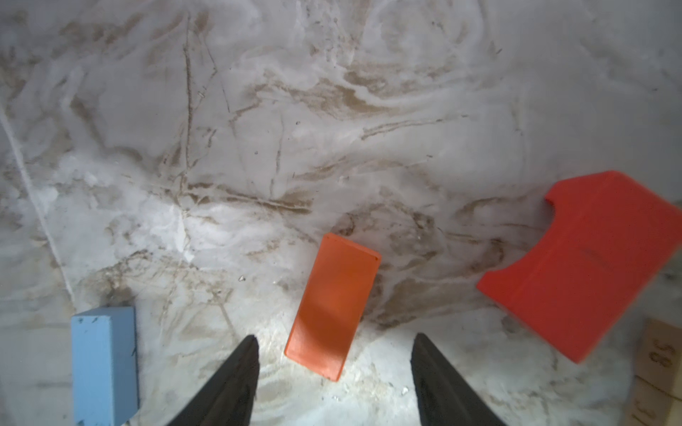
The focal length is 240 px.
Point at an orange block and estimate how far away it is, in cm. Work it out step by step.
Location: (334, 306)
Opposite edges: (309, 370), (354, 242)
Size in pixels = √((354 − 309)² + (370 − 242)²) = 136 px
True size ≈ 6.1 cm
Distance = focal length × true size / size in pixels = 240 × 6.1 / 136 = 10.8 cm
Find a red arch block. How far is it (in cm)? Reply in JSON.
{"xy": [587, 269], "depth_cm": 8.5}
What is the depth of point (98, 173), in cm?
15.8
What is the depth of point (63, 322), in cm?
16.0
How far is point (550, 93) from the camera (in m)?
0.11
